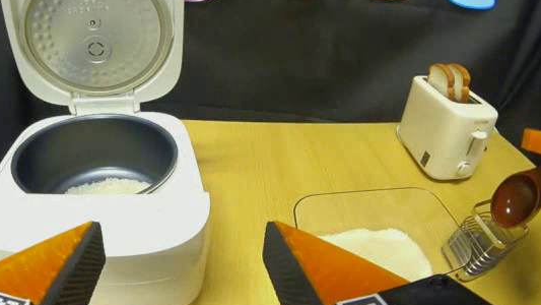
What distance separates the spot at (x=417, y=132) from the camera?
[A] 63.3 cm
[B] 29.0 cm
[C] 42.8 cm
A
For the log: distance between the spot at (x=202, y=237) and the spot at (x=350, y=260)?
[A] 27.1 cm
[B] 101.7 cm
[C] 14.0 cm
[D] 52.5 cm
C
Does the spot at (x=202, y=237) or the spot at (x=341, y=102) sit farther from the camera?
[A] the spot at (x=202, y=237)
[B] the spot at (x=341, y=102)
B
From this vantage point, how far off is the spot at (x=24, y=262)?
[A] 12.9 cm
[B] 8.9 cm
B
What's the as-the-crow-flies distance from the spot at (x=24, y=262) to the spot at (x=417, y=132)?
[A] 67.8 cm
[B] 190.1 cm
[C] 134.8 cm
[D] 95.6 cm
A
